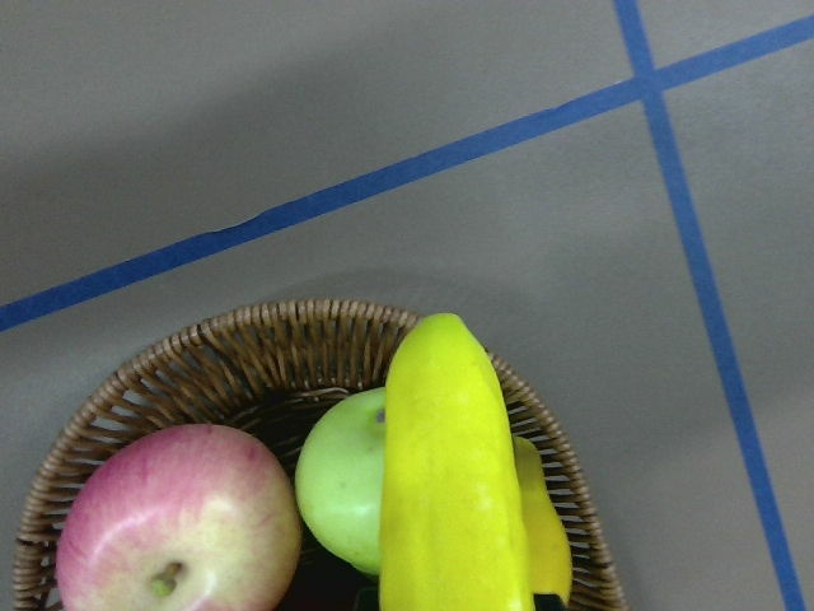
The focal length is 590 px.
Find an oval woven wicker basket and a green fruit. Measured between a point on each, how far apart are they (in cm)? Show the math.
Oval woven wicker basket: at (261, 369), depth ~ 24.3 cm
Green fruit: at (340, 467), depth ~ 20.5 cm
Difference in the image plane ~ 4.8 cm
Depth difference = 24.3 - 20.5 = 3.8 cm
Total distance = sqrt(difference in the image plane**2 + depth difference**2) = sqrt(4.8**2 + 3.8**2) = 6.1 cm
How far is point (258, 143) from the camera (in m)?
0.26
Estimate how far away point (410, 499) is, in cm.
14.4
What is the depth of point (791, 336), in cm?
28.0
